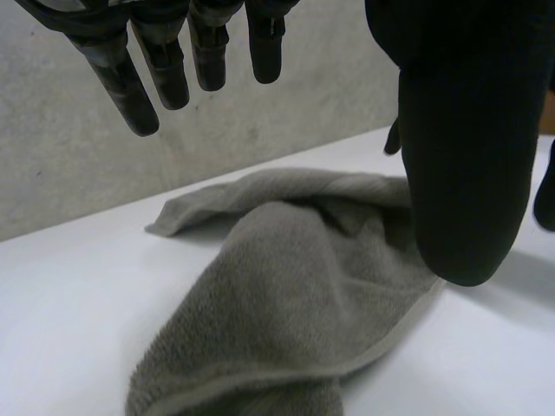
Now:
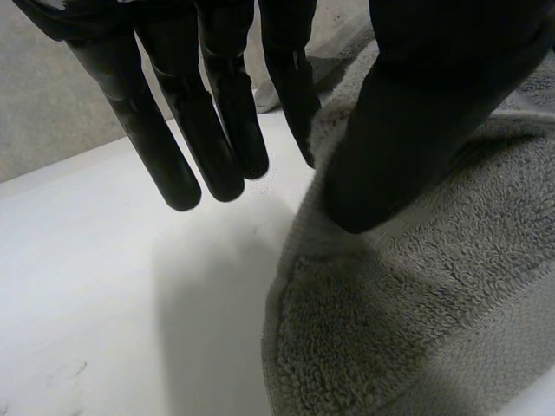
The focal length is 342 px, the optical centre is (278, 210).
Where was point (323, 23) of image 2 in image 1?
[238, 136]
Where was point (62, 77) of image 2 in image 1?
out of view
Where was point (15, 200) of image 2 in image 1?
out of view
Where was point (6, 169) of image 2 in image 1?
out of view
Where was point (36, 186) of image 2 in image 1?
out of view
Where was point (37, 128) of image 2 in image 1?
out of view
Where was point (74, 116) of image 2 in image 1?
out of view
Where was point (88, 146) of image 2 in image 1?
out of view
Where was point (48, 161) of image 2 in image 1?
out of view
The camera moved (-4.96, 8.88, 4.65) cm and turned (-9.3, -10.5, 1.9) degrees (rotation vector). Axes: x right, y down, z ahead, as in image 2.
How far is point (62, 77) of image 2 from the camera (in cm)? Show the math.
Same point in image 1: out of view, so can't triangulate
Depth ≈ 57.1 cm
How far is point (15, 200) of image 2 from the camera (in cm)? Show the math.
Same point in image 1: out of view, so can't triangulate
Depth ≈ 48.8 cm
